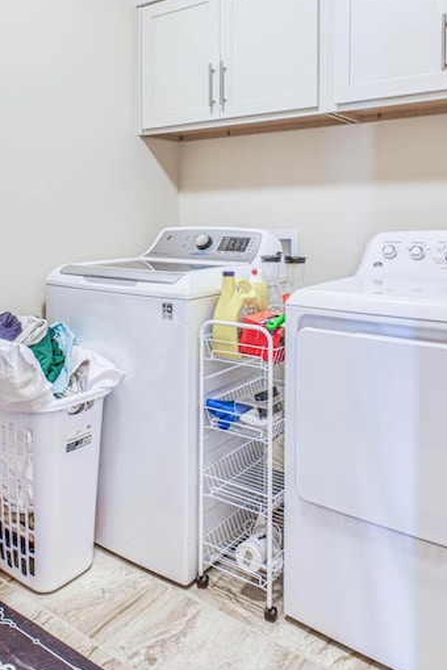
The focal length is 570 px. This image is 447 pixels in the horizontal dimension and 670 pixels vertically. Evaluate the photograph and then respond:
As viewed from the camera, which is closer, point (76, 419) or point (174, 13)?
point (76, 419)

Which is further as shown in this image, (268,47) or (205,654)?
(268,47)

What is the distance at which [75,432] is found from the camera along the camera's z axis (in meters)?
1.86

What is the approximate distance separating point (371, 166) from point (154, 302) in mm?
1101

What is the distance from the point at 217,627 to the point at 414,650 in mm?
542

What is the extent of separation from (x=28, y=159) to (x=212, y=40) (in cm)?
92

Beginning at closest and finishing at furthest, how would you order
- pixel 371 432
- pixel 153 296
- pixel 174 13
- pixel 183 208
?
pixel 371 432
pixel 153 296
pixel 174 13
pixel 183 208

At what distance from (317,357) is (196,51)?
58.3 inches

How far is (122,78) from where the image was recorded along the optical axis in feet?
7.94

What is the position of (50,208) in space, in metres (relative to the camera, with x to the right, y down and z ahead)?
(-0.70, -0.52, 2.19)

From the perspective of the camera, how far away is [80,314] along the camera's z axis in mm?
2076

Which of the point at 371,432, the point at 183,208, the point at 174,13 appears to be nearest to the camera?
the point at 371,432

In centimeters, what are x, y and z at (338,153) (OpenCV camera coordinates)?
(48, -78, 235)

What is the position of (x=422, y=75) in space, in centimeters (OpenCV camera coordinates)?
(66, -86, 182)

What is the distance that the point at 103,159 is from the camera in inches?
94.4

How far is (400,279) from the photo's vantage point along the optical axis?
2021 millimetres

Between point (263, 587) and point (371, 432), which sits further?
point (263, 587)

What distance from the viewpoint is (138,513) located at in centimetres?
204

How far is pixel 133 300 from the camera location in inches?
74.9

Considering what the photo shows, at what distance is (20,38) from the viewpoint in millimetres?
1955

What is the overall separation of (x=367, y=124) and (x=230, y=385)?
1193 mm

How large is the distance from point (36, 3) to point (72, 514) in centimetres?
187

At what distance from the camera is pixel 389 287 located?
1.79 m
